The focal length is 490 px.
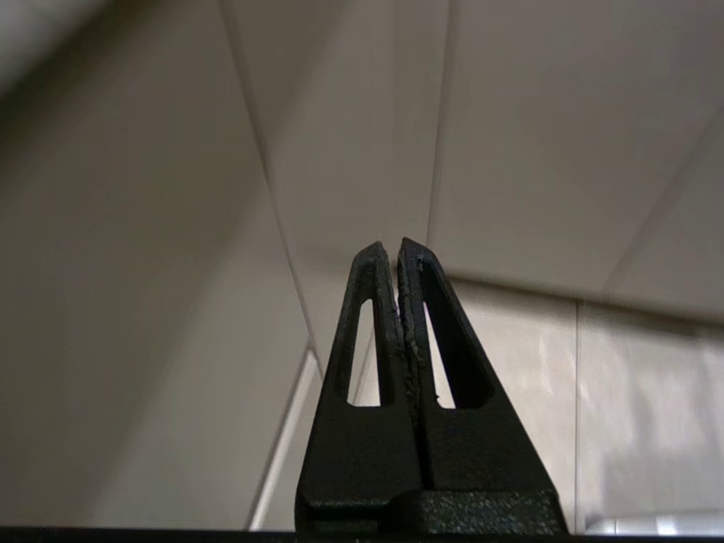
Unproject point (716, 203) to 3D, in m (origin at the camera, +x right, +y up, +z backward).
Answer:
(0.485, 0.094, -0.685)

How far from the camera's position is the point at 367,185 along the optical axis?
23.06 inches

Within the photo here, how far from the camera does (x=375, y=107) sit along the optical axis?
1.799 feet

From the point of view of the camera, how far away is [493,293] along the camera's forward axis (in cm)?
102.5

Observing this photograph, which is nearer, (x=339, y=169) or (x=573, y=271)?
(x=339, y=169)

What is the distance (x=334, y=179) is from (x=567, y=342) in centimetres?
69.5

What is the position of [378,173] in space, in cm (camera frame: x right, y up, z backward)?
(2.0, 12.6, -63.1)

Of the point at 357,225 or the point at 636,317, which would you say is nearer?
the point at 357,225

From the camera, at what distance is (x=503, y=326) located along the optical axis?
987 millimetres

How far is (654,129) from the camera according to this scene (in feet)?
2.010

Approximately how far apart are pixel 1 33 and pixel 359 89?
0.371m

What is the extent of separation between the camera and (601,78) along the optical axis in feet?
1.878

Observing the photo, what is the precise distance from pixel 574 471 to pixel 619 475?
72 mm

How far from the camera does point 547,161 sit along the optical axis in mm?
685

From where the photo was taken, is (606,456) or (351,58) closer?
(351,58)

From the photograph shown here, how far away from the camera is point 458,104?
2.090ft

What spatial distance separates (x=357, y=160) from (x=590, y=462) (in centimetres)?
68.0

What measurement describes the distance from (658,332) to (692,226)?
0.294 meters

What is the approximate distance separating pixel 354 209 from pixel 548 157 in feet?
1.003

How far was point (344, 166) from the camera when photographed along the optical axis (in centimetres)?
47.8

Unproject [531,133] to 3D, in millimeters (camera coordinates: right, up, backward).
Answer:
(221, 181, -651)
